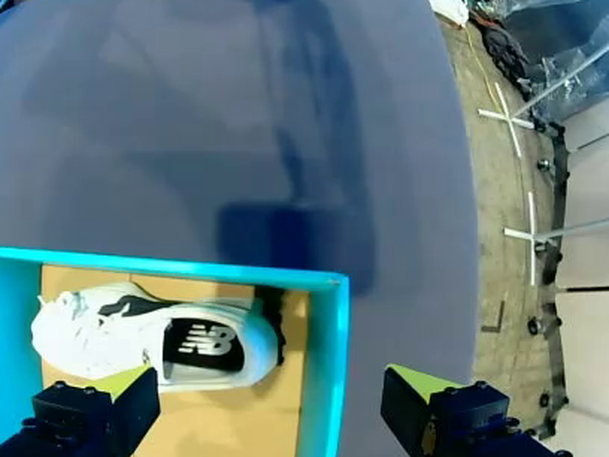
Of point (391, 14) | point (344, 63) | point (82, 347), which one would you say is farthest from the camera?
point (391, 14)

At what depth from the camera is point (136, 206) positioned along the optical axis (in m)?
0.349

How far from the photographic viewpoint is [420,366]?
359 mm

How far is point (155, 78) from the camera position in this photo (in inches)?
15.11

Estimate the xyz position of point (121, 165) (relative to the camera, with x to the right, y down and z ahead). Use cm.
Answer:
(-23.4, -8.7, 35.5)

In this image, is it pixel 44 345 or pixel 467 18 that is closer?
pixel 44 345

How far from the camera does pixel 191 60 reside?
0.395m

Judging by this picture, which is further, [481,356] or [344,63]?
[481,356]

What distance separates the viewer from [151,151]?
0.364 metres

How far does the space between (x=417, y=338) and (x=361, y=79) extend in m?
0.361

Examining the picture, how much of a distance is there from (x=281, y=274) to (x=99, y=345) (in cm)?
18.8

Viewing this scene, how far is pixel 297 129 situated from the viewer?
0.392 m

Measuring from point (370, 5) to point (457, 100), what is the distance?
0.232m

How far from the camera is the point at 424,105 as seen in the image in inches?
16.88

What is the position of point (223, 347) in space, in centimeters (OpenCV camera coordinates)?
(-7.9, 11.7, 28.9)

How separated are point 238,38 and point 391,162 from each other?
292mm

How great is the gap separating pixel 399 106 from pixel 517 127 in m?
1.518

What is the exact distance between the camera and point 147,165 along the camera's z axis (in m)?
0.360

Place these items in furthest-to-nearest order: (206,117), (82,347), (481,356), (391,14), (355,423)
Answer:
(481,356) → (391,14) → (206,117) → (355,423) → (82,347)

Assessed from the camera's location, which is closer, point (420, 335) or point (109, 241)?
point (109, 241)

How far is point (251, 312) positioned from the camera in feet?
0.915

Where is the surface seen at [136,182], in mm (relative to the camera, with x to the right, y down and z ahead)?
(-209, -60, 354)

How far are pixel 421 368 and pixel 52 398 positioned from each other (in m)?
0.399
